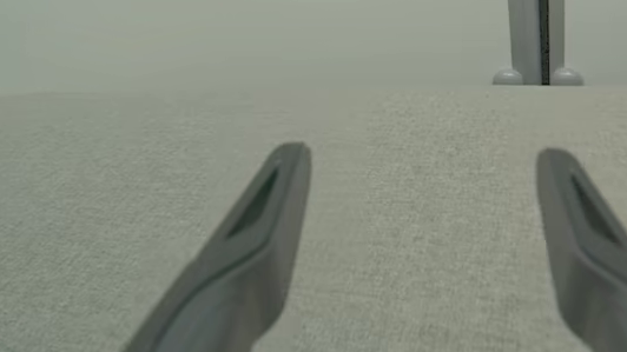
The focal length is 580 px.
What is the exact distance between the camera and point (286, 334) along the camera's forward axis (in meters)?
0.24

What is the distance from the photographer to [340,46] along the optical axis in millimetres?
761

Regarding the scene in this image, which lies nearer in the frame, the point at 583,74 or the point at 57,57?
the point at 583,74

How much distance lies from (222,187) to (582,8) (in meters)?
0.47

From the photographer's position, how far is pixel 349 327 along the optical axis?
0.24 m

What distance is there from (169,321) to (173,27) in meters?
0.84

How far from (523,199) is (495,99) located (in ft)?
0.42

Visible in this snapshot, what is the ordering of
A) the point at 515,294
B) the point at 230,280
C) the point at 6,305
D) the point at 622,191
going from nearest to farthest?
the point at 230,280
the point at 515,294
the point at 622,191
the point at 6,305

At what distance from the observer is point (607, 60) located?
0.62 metres

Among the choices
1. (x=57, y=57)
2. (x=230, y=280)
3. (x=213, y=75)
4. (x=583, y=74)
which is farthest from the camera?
(x=57, y=57)

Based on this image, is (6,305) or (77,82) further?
(77,82)

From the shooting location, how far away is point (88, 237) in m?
0.34

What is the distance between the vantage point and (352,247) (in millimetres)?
278

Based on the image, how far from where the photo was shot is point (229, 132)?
1.389ft

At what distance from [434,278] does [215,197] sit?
149 millimetres

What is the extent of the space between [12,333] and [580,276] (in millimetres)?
280

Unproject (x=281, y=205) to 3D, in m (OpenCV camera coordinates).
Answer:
(-0.005, 0.004, 0.092)

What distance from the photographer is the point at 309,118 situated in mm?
414

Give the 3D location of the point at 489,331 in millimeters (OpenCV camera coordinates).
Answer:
(68, 60, 218)

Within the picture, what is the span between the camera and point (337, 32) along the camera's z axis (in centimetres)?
75.0

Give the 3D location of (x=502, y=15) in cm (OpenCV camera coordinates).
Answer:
(22.1, -19.1, 63.9)

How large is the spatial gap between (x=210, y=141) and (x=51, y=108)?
8.74 inches

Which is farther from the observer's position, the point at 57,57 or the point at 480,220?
the point at 57,57
